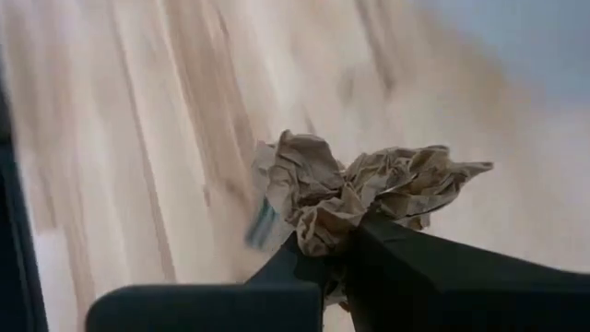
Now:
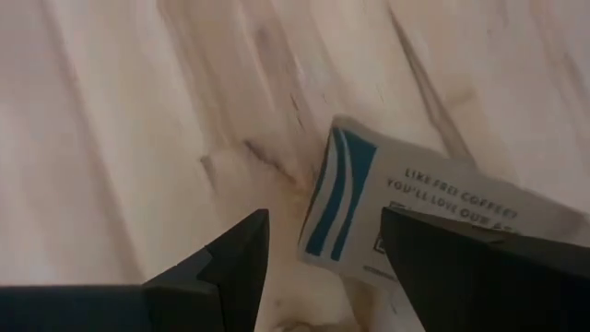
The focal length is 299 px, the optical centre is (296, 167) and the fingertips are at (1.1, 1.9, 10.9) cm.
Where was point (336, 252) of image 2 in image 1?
[260, 242]
